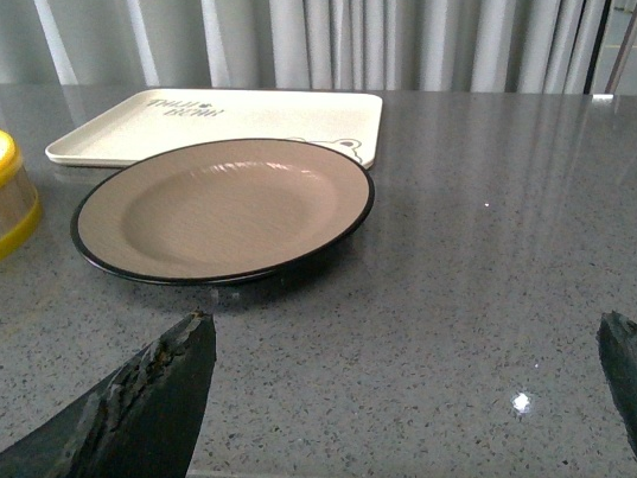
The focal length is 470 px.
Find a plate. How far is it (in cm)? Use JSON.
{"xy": [224, 210], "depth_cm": 39.7}
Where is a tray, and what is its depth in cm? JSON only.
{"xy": [157, 121], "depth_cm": 65.2}
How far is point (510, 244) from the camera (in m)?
0.395
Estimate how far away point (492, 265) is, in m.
0.371
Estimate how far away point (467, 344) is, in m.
0.298
